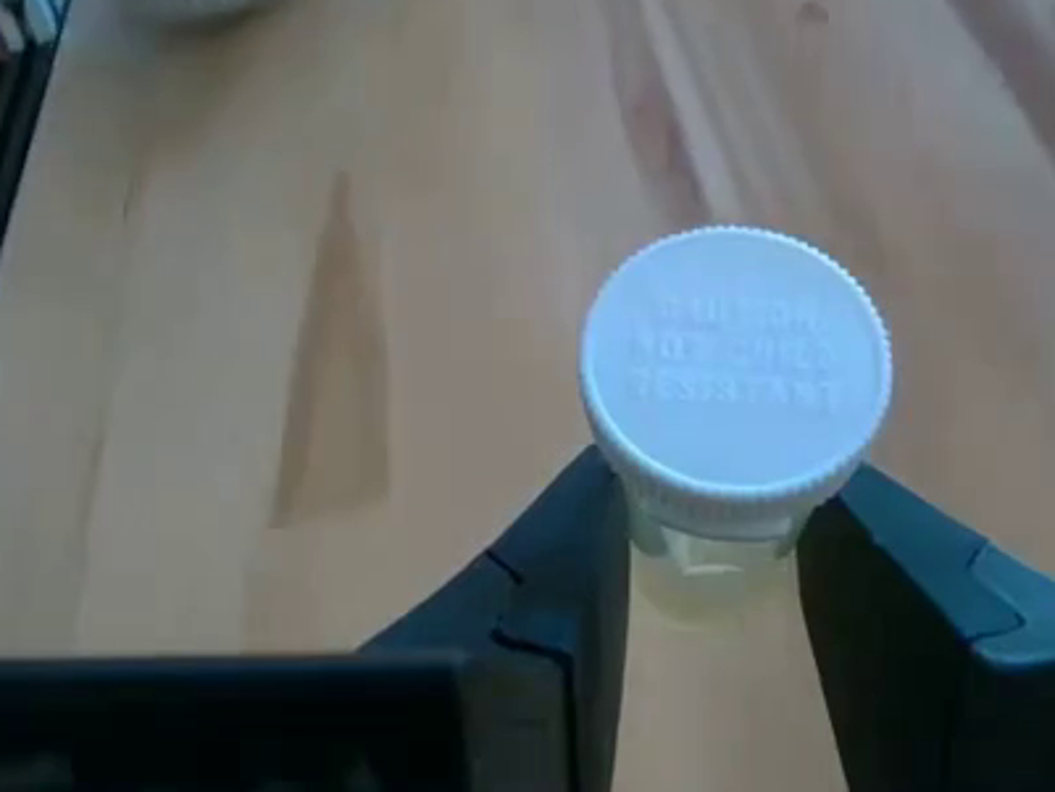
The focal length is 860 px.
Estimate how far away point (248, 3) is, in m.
0.312
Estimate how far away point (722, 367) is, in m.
0.072
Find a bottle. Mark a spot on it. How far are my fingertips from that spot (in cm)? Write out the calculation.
Where the fingertips would meet: pixel (721, 477), depth ~ 10.9 cm
Bottle: pixel (737, 353), depth ~ 7.2 cm
Forward = object depth - fingertip depth = 7.2 - 10.9 = -3.7 cm
Right of the fingertips ~ -0.2 cm
Down from the fingertips ~ -1.7 cm
Total distance = sqrt(forward**2 + right**2 + down**2) = sqrt((-3.7)**2 + (-0.2)**2 + (-1.7)**2) = 4.1 cm
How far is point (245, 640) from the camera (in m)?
0.191
